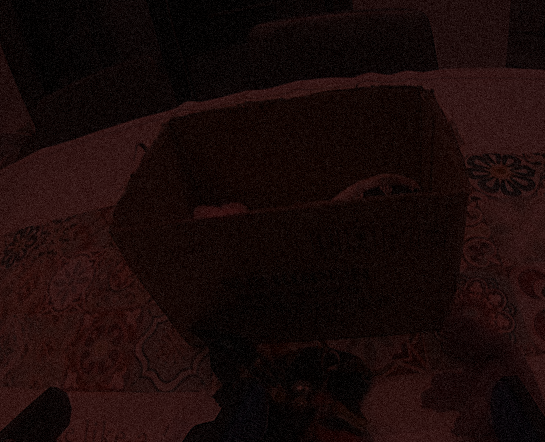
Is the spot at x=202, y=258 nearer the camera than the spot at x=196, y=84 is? yes
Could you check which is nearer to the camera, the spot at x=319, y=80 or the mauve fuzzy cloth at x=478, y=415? the mauve fuzzy cloth at x=478, y=415
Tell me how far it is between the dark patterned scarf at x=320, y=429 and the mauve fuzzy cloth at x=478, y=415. about 10.3 centimeters
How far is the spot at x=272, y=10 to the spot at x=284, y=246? about 349.3 centimeters
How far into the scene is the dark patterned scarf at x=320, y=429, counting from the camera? about 23.7 centimeters
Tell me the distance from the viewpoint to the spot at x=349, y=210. about 22.6 centimeters
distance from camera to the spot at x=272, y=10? about 321.7 centimeters
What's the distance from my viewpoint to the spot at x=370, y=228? about 23.4 centimeters
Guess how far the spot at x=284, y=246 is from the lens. about 25.3 centimeters
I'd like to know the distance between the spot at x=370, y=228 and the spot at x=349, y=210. about 1.9 centimeters
